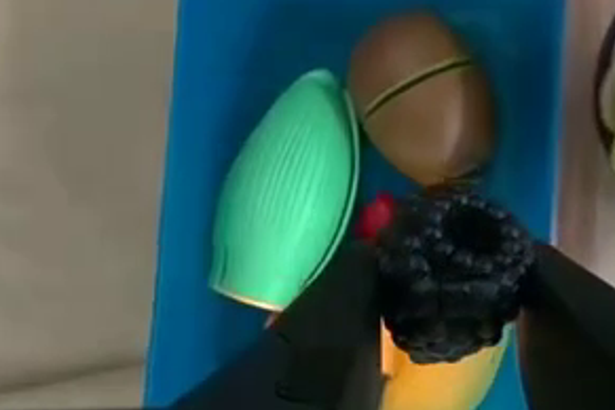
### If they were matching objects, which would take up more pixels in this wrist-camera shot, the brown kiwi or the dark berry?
the dark berry

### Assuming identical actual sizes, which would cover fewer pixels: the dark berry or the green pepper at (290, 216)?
the green pepper

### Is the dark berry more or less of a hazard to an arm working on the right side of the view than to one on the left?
more

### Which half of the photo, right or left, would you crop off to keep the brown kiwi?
left

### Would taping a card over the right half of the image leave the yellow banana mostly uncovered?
no

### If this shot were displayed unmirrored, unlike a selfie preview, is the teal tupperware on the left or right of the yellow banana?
left

